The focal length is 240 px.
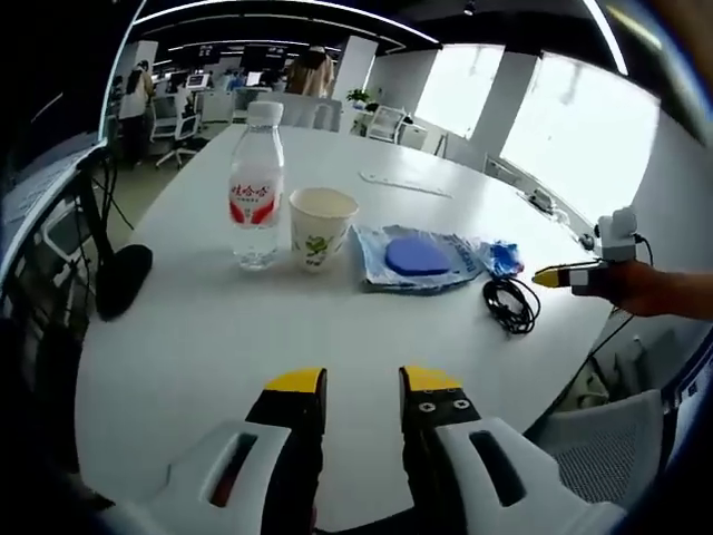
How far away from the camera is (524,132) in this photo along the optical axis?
208.6cm

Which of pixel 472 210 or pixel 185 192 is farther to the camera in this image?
pixel 472 210

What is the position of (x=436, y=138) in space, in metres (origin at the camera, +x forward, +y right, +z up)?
(3.506, 1.253, 2.187)

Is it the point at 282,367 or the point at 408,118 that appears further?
the point at 408,118

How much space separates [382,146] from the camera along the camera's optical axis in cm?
94.5

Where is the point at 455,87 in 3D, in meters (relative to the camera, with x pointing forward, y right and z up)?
(2.987, 1.589, 3.088)

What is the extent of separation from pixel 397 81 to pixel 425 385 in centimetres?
603.0

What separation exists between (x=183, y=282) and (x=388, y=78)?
629.3 centimetres

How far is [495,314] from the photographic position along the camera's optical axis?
0.300 metres

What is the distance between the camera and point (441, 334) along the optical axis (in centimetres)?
25.1

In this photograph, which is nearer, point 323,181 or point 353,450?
point 353,450

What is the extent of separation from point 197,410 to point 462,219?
0.612 metres

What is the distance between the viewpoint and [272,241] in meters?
0.236

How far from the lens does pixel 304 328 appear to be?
21.3 centimetres

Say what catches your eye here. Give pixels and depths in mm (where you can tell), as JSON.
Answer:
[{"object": "cable", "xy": [511, 303]}, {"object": "white table", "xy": [223, 334], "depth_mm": 180}, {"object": "blue packet", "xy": [505, 258], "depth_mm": 431}, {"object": "person", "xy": [312, 73], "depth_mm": 1876}]

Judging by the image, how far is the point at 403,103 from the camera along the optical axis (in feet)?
13.574

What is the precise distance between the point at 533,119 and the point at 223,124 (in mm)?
5152

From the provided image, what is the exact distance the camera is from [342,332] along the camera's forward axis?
0.728 feet
